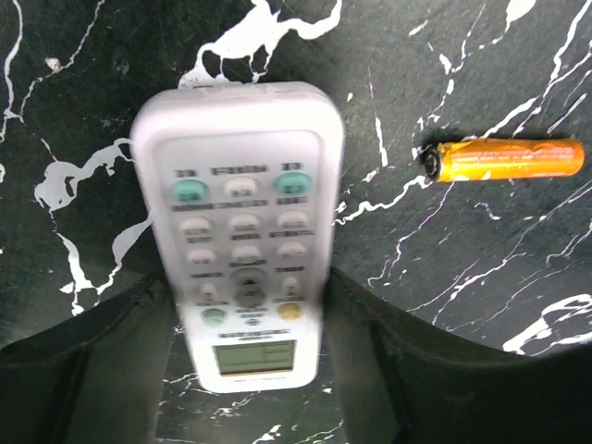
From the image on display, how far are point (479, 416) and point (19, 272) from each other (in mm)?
149

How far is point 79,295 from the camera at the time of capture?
5.82 inches

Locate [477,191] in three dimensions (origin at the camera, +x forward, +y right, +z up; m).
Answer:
(0.139, 0.060, 0.010)

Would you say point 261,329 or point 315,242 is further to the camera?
point 261,329

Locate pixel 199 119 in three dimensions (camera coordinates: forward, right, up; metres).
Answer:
(0.085, -0.021, 0.022)

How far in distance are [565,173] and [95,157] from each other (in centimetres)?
13.7

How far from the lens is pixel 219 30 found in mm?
92

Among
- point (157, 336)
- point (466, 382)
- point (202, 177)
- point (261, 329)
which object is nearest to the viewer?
point (466, 382)

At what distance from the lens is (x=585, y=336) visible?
0.710 ft

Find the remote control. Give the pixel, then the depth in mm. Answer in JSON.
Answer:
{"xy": [239, 185], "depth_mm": 97}

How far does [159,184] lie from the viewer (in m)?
0.09

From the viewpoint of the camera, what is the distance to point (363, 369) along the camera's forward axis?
0.297ft

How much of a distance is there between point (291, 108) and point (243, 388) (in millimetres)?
126

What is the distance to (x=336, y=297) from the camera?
119 millimetres

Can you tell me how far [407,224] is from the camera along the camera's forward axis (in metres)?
0.14

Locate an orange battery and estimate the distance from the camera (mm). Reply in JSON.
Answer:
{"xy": [507, 159], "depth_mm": 119}

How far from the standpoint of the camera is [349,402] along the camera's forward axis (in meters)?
0.10

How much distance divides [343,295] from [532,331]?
14.3cm

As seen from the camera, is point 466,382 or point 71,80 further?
point 71,80
